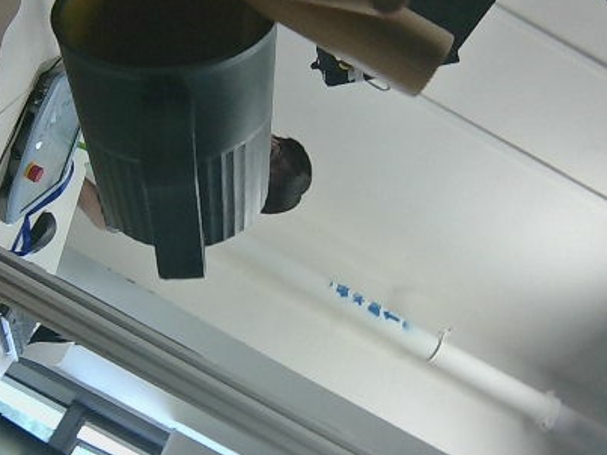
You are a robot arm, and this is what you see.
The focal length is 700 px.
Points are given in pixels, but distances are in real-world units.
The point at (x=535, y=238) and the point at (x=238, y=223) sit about 2.78 meters from each other.
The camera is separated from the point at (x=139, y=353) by 0.79 meters.
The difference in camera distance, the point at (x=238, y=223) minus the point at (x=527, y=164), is -2.43 meters.
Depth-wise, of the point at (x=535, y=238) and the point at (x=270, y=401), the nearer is the point at (x=270, y=401).
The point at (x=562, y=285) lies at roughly 3.02 meters from the camera.
